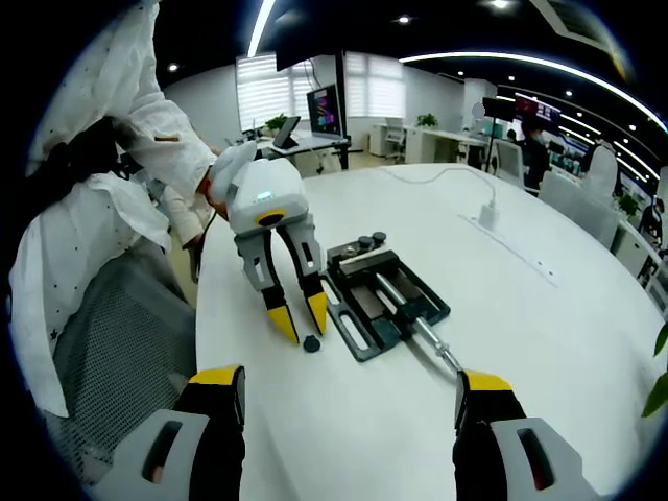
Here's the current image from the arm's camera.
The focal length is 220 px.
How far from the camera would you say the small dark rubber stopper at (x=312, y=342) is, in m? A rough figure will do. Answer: 0.22 meters
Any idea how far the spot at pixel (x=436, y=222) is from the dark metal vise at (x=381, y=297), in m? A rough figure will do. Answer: 0.28 meters
